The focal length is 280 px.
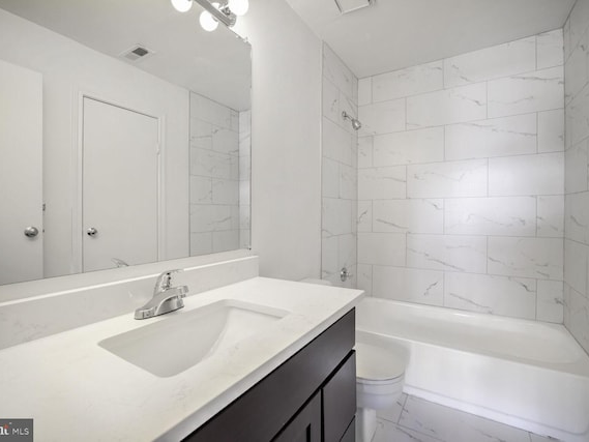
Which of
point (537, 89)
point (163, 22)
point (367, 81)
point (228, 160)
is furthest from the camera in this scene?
point (367, 81)

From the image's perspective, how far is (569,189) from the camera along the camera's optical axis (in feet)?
6.20

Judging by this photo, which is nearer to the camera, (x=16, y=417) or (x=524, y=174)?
(x=16, y=417)

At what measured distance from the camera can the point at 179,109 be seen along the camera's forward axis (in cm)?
106

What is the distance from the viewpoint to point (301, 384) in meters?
0.68

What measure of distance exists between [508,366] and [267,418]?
163 centimetres

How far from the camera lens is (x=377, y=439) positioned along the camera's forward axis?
1.52 m

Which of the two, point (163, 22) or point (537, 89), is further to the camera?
point (537, 89)

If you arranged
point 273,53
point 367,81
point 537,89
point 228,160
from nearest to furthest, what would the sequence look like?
point 228,160 → point 273,53 → point 537,89 → point 367,81

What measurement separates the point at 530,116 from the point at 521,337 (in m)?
1.59

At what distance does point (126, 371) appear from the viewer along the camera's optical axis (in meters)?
0.53

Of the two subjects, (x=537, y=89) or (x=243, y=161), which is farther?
(x=537, y=89)

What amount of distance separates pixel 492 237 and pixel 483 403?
117 cm

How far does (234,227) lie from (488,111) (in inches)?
85.5

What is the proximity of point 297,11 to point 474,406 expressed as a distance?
2.62 m

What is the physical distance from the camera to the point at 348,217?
2562mm

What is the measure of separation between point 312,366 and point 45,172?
0.85m

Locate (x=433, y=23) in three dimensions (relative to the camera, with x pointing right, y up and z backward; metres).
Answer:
(0.93, 1.33, -1.92)

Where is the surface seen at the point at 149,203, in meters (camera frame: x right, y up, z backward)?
(-0.50, 0.06, -0.97)

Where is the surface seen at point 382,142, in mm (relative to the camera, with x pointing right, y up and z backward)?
(809, 727, -2628)

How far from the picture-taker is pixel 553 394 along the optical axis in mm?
1462

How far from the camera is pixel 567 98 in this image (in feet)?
6.35

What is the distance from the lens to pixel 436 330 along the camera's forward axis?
7.46 ft
